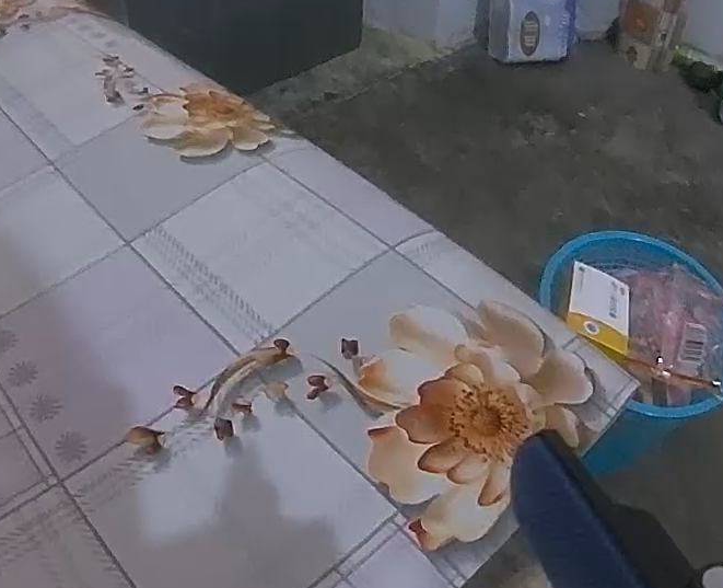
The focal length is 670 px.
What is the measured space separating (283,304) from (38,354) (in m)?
0.123

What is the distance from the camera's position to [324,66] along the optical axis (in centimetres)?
138.9

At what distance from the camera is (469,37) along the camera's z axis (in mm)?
1511

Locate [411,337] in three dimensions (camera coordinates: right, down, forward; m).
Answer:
(0.024, 0.020, 0.314)

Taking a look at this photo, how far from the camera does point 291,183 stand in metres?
0.384

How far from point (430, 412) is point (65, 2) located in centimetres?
54.0

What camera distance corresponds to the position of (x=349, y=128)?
123.6 centimetres

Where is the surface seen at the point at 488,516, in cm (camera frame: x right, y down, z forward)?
(5.4, 9.0, 26.3)

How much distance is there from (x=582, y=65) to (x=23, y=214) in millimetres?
1432

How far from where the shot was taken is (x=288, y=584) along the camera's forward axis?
0.238 m

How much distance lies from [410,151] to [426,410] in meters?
0.962

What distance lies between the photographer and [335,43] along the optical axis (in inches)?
54.28

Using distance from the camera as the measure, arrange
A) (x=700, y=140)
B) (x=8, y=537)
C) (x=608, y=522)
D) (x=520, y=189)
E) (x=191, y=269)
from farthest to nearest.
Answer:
(x=700, y=140), (x=520, y=189), (x=191, y=269), (x=8, y=537), (x=608, y=522)

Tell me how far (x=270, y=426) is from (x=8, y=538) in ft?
0.400

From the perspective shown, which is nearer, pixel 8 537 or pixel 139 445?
pixel 8 537

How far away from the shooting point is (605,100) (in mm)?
1383

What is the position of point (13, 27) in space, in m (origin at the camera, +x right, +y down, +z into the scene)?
(-0.318, -0.250, 0.529)

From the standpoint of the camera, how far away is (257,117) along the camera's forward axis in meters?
0.434

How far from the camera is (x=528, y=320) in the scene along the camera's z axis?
0.328 meters

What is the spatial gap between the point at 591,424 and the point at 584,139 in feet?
3.616

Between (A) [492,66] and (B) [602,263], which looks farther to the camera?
(A) [492,66]

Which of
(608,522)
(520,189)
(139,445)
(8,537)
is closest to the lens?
(608,522)

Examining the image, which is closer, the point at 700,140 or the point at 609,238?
the point at 609,238
